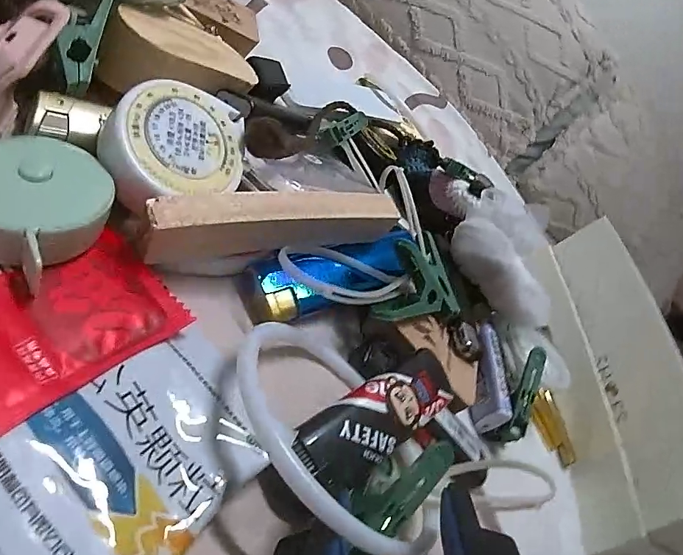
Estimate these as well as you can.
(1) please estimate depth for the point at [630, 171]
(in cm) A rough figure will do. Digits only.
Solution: 82
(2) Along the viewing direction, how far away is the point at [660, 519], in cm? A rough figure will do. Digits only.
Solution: 21
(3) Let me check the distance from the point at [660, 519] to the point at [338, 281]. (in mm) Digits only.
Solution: 265
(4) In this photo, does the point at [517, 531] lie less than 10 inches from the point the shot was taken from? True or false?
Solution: true
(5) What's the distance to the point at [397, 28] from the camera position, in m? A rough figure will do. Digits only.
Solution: 0.63
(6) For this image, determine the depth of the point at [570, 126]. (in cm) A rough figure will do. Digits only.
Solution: 79
